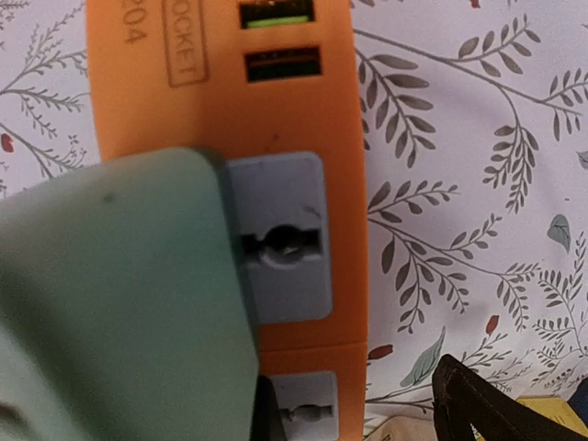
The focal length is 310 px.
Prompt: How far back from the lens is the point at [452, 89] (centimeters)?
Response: That's 7.8 cm.

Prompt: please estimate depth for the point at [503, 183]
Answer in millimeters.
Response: Depth: 88 mm.

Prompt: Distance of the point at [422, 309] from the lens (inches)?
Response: 4.0 in, roughly.

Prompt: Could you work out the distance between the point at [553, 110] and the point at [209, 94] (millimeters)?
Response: Around 112 mm.

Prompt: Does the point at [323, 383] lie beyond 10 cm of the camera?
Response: nope

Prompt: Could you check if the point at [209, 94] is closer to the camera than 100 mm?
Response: yep

